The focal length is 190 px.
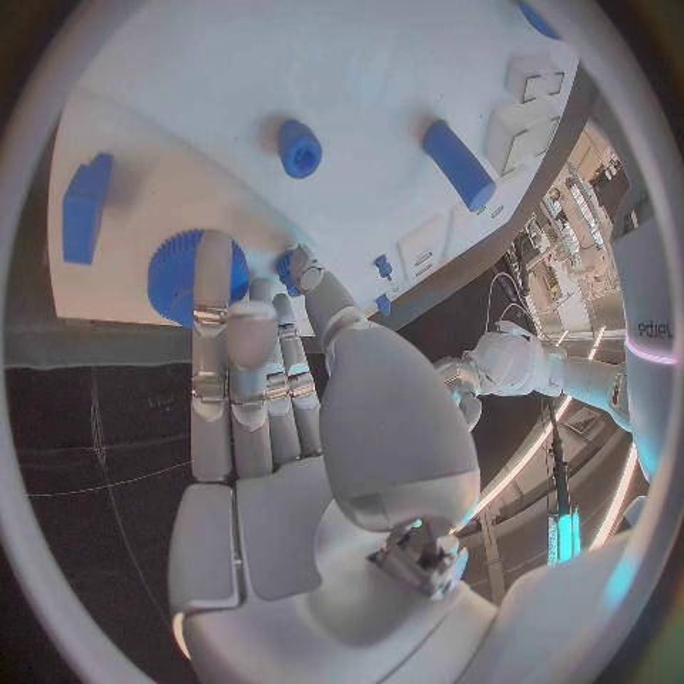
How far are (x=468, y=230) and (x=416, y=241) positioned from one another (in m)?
0.096

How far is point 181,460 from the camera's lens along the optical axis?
409mm

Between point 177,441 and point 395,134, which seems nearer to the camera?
point 395,134

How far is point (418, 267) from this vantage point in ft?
0.797

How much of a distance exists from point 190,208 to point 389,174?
0.111 meters

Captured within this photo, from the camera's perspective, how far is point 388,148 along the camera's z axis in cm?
8.1

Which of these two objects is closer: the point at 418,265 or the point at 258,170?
the point at 258,170

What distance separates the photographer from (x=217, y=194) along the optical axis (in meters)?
0.068

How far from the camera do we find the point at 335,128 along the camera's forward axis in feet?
0.210

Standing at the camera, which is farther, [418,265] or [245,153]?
[418,265]

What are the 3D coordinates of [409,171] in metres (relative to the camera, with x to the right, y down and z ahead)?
(0.048, -0.088, 0.101)

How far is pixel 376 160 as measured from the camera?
8.7cm

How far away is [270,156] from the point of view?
0.065 metres

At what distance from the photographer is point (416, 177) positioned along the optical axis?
10.7 centimetres

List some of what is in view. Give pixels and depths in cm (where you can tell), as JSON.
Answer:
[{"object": "blue block", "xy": [86, 210]}, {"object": "short blue peg", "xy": [299, 147], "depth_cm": 5.1}, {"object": "ribbed blue gear", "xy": [183, 280]}]

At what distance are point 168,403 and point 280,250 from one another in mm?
583

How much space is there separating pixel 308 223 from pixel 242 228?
0.040m

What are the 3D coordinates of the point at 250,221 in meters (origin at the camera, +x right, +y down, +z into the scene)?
(-0.046, -0.052, 0.091)
